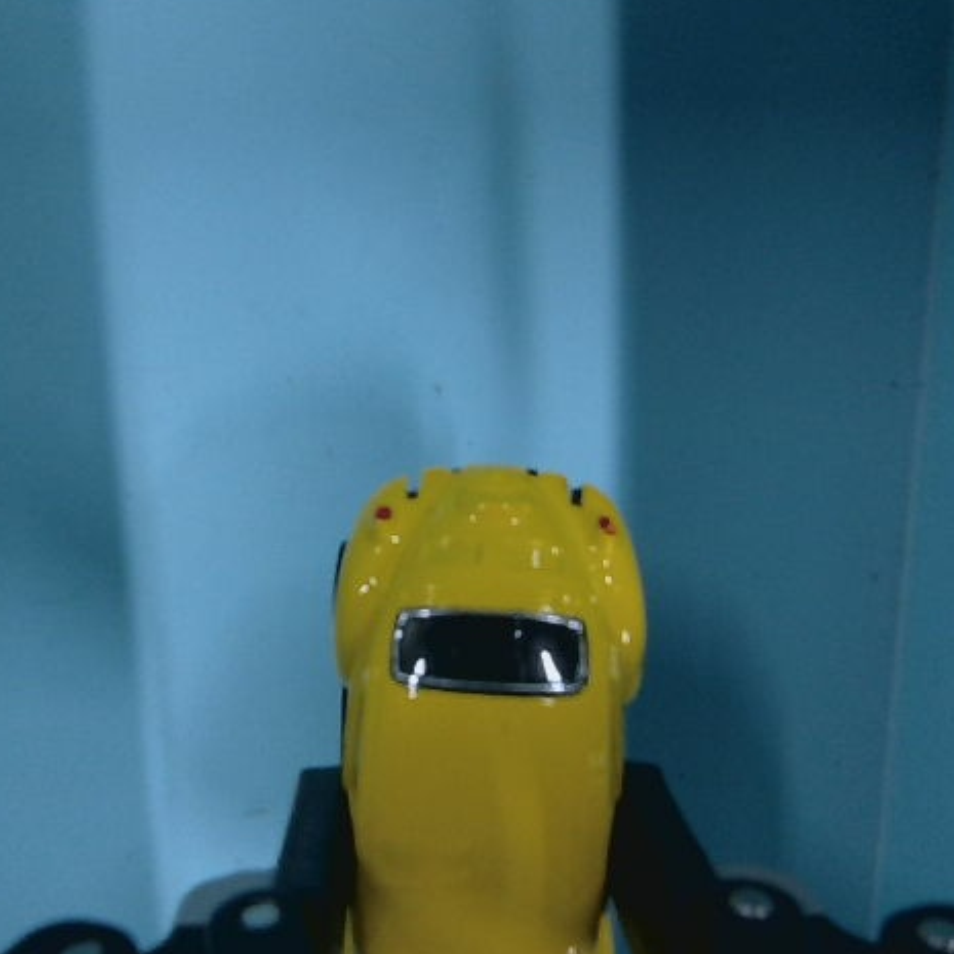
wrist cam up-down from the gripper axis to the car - up by 0.032 m
